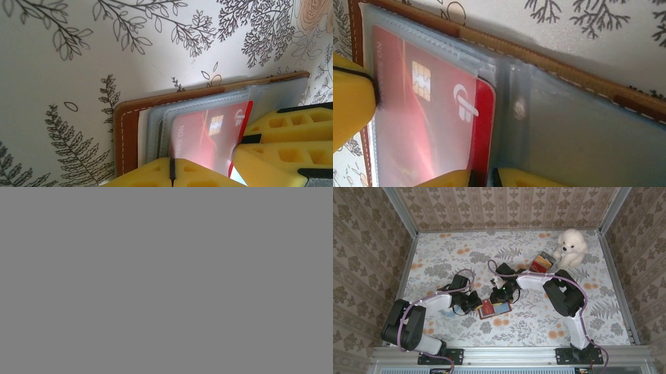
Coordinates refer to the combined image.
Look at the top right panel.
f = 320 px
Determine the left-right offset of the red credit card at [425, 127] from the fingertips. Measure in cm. 1.8 left
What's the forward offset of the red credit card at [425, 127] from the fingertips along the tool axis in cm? 1.3
